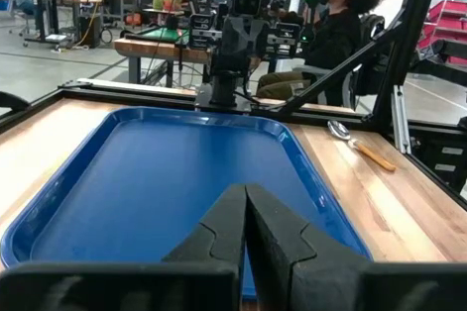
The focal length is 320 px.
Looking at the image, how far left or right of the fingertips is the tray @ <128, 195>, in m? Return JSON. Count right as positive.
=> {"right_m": -0.122}
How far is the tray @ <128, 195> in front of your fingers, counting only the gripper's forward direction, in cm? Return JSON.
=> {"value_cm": 25.7}
